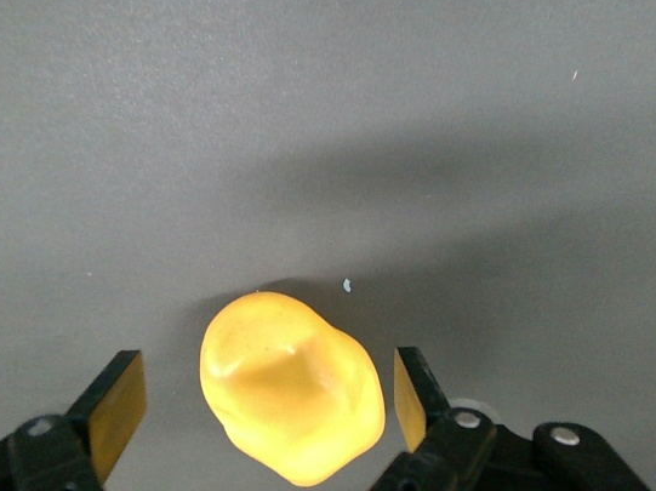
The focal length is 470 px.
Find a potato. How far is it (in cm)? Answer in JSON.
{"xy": [291, 400], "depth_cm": 19.1}
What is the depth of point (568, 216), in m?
0.223
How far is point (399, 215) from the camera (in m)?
0.224
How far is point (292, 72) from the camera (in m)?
0.213
